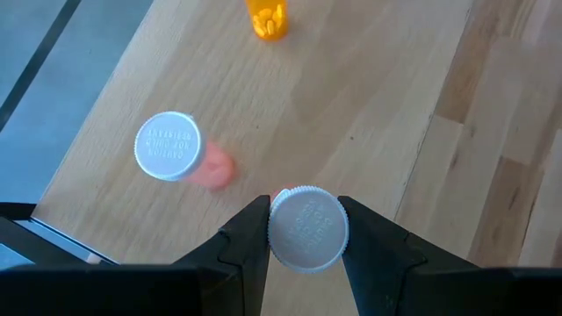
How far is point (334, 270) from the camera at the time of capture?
5.86 inches

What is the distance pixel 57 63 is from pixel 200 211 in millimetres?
1625

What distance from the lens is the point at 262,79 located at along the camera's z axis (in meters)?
0.172

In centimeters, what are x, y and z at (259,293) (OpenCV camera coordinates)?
(-0.6, 3.6, 7.6)

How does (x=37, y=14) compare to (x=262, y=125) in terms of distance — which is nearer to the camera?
(x=262, y=125)

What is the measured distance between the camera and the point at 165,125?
10.8 centimetres

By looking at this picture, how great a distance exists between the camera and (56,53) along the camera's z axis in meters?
1.340

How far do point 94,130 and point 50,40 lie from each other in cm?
164.6

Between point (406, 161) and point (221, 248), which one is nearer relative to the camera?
point (221, 248)

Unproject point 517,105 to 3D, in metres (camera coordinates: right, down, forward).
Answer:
(0.252, -0.059, 0.301)

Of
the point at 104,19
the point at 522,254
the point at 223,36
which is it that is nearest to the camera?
the point at 223,36

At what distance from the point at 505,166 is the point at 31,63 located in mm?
1834

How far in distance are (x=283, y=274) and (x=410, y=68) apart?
0.138 m

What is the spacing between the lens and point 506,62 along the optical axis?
12.25 inches

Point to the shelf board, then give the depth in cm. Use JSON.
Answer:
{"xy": [369, 104], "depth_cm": 16.4}

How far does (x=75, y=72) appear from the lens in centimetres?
131.3

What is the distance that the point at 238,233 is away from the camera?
0.237 feet

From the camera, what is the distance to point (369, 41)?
0.562ft
